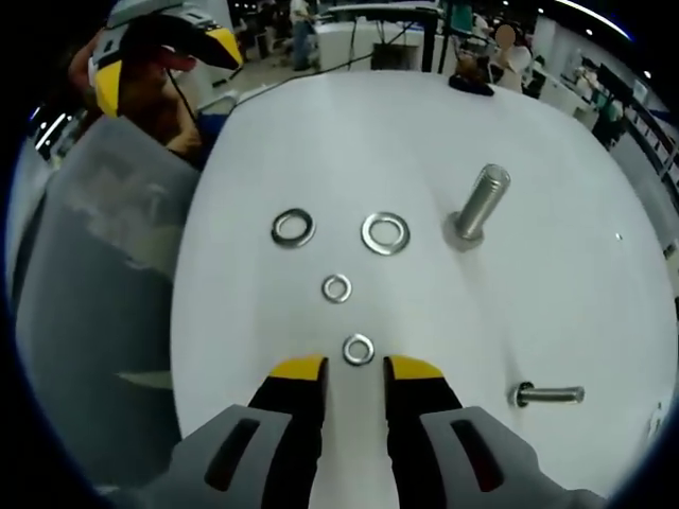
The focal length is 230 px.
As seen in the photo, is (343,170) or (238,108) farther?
(238,108)

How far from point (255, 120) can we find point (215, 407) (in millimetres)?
344

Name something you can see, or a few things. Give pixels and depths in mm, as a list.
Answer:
- large bolt (476, 208): 121 mm

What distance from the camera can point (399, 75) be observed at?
13.15 inches

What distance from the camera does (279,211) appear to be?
0.579 feet

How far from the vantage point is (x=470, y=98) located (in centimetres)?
29.2

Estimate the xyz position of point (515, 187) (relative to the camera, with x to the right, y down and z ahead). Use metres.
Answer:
(0.178, -0.077, 0.182)

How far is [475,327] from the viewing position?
126mm

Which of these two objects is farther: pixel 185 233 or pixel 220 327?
pixel 185 233

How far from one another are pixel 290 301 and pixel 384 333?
0.207ft

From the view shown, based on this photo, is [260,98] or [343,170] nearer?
[343,170]

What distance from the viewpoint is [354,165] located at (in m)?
0.197

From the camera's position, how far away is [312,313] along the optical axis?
137mm

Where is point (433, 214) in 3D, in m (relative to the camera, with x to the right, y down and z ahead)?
(0.068, -0.035, 0.167)

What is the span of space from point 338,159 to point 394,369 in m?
0.186

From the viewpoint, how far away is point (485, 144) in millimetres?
215

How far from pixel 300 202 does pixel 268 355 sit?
0.397ft

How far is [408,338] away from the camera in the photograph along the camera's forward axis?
0.415 feet
